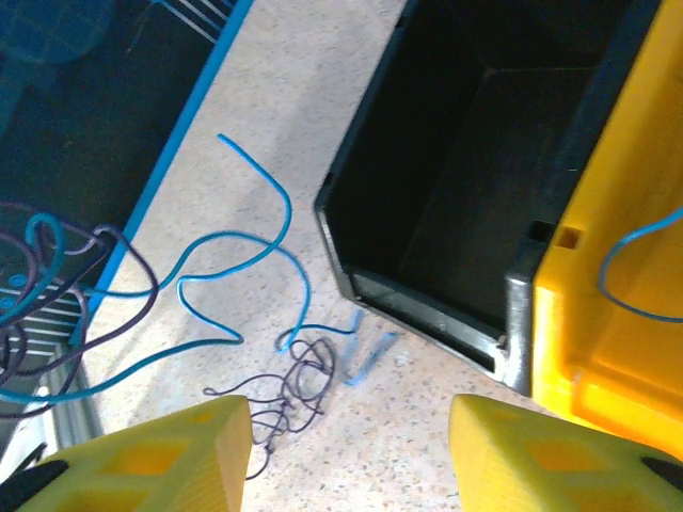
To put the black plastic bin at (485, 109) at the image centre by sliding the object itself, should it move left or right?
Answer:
left
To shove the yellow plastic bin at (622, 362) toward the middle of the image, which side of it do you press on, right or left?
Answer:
right
